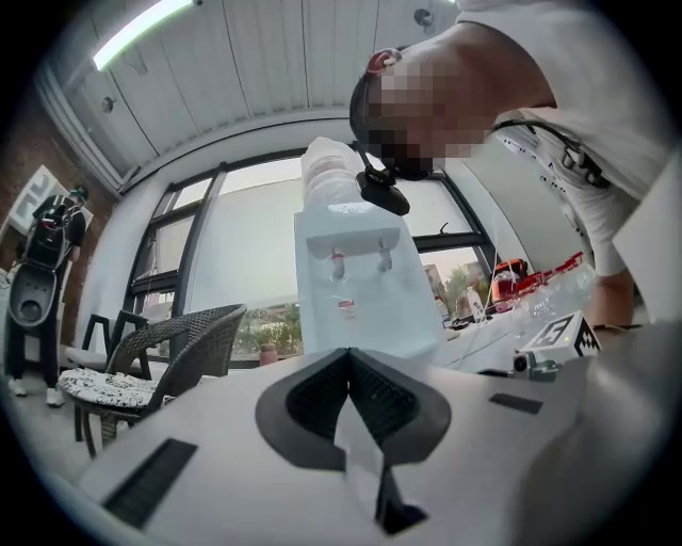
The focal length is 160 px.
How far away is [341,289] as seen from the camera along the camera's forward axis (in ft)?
1.178

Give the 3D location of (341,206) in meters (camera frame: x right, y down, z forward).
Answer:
(-0.002, -0.176, 0.412)

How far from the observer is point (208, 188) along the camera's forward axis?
1304mm

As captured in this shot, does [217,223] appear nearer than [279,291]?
No

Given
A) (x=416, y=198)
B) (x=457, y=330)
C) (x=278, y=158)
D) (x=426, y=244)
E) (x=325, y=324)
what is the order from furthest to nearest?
(x=278, y=158), (x=416, y=198), (x=426, y=244), (x=457, y=330), (x=325, y=324)

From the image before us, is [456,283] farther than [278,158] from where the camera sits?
No

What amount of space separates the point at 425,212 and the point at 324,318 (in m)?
1.378

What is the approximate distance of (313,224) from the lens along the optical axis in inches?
15.29

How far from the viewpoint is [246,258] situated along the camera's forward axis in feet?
3.621

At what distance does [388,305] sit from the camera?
0.346 metres

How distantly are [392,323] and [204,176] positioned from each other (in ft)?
8.493

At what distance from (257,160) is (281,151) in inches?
12.29

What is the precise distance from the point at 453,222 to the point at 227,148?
256.7 cm

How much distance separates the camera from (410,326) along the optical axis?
0.325 m

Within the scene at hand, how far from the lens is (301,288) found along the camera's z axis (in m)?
0.327

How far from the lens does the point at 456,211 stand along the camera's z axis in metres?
1.329

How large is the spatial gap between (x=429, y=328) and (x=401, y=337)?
66 millimetres

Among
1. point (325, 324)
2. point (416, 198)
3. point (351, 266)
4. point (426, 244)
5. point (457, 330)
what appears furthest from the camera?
point (416, 198)

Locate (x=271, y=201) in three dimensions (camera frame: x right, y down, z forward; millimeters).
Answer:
(-650, -647, 1327)

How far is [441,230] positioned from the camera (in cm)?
121.7

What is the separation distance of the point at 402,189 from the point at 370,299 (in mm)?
1423

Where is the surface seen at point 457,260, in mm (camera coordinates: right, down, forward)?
(1009, -97, 1230)

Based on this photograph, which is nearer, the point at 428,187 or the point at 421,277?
the point at 421,277
